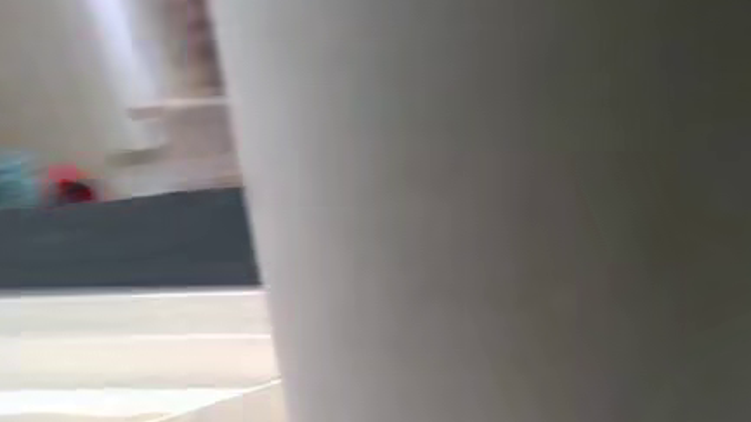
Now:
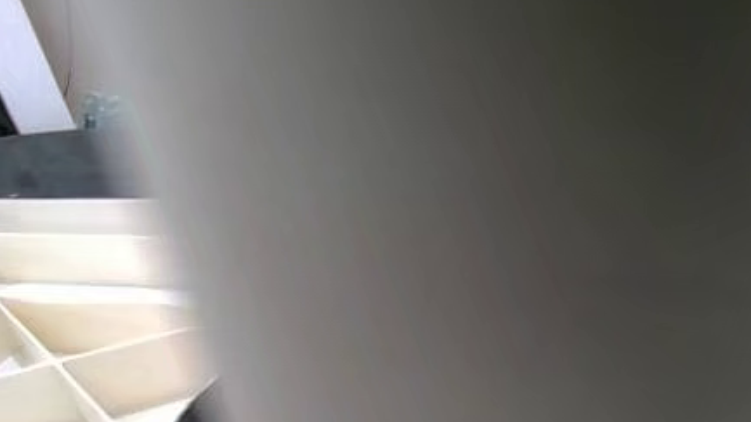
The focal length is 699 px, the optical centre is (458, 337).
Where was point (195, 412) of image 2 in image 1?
on the gripper
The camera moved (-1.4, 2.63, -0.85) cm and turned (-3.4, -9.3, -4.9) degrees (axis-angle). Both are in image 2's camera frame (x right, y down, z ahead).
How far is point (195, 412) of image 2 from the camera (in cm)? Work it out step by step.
In image 1: it moves with the camera, so can't triangulate
Depth ≈ 7.3 cm
